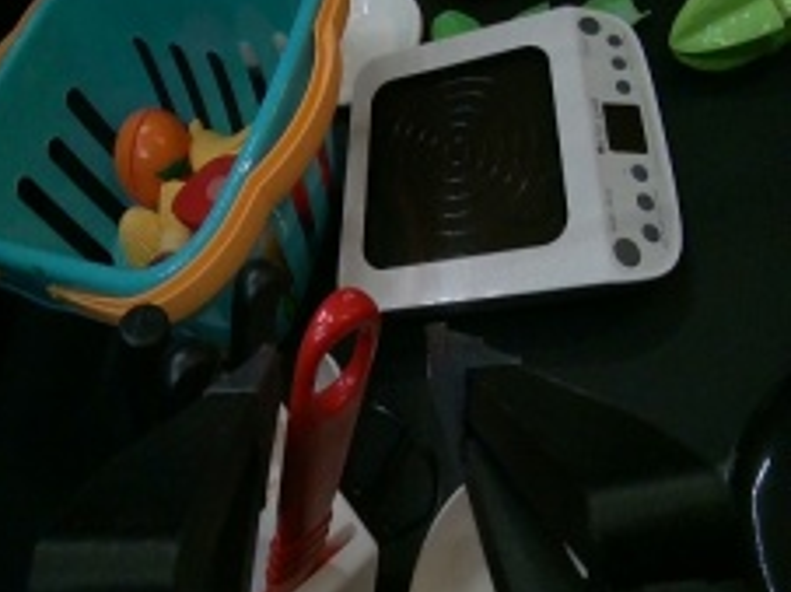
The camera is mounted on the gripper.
**Question:** I'd like to know the width of the white kitchen scale located at <509, 155>.
1) 179 mm
2) 387 mm
3) 83 mm
4) 833 mm
**Answer:** 1) 179 mm

